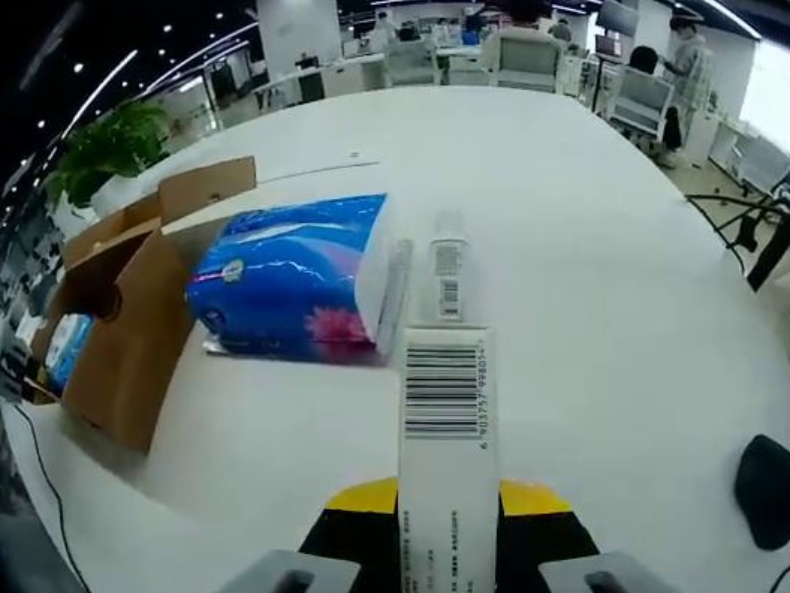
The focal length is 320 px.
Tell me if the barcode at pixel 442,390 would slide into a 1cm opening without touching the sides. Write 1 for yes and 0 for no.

0

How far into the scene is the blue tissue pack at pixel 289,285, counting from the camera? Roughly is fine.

16cm

